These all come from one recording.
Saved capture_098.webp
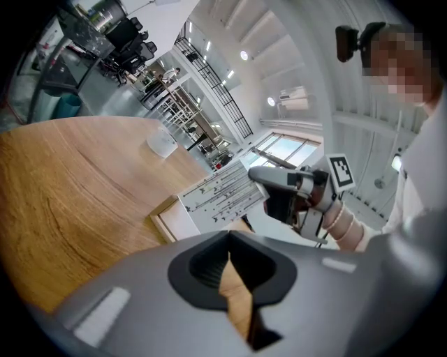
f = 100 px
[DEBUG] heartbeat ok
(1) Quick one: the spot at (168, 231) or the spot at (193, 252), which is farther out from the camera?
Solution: The spot at (168, 231)
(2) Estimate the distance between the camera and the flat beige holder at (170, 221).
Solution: ~6 inches
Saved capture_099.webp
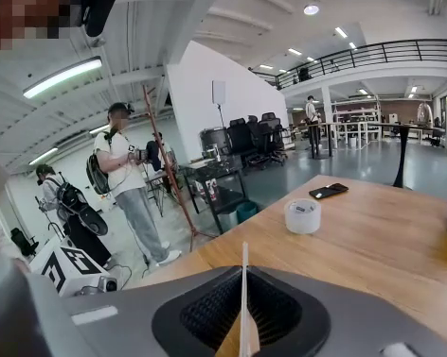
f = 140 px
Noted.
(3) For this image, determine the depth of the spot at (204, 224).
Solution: ~78 inches
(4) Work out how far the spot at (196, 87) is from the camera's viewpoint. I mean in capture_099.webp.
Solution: ~105 inches
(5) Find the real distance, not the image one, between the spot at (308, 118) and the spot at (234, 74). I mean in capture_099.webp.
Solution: ~88 inches
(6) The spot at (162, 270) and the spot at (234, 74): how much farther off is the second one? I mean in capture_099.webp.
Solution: ~111 inches
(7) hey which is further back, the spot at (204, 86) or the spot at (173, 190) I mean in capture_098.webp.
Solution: The spot at (204, 86)
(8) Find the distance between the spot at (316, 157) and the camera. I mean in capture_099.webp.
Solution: ~108 inches
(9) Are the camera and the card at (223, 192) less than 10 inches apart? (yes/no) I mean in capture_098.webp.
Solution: Yes
